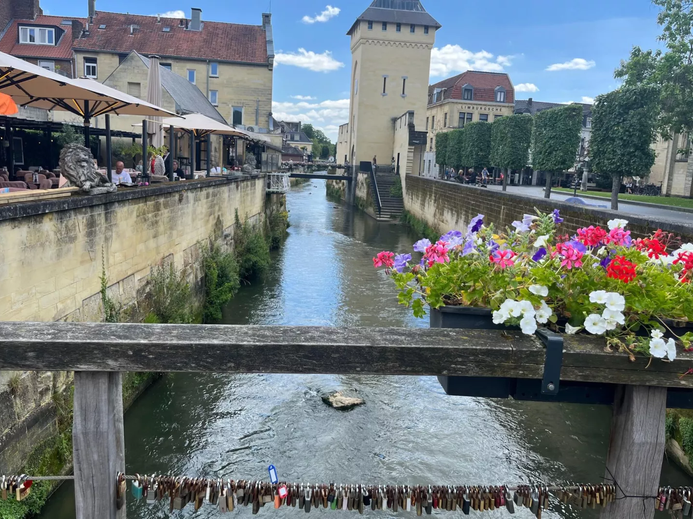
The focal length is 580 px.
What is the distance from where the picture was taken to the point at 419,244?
2.52 metres

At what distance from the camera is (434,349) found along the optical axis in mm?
1840

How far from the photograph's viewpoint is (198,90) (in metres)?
32.1

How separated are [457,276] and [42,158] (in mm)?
17246

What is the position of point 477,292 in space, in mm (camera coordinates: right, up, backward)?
(478, -120, -2136)

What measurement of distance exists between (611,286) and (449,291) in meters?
0.56

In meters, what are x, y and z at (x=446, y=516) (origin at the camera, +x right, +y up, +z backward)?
(0.99, -2.56, -5.81)

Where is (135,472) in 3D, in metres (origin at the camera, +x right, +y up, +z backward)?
(-2.39, -2.41, -6.60)

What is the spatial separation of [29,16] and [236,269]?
29.0 m

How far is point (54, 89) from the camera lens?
888 centimetres

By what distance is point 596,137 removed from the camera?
607 inches

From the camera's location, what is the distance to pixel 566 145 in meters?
18.4

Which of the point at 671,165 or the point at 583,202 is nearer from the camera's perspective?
the point at 583,202

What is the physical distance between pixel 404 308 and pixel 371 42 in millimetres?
37201

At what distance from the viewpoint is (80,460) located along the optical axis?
1.77 m

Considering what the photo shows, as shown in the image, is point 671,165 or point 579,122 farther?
point 671,165

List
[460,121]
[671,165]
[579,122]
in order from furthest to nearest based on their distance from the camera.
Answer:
[460,121] > [671,165] > [579,122]

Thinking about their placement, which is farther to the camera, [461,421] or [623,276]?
[461,421]

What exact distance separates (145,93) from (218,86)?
12883 millimetres

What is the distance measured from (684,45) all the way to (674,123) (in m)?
3.09

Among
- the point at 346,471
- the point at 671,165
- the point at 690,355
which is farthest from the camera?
the point at 671,165

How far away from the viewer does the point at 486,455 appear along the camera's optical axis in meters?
7.32

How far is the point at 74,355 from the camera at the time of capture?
5.68 ft
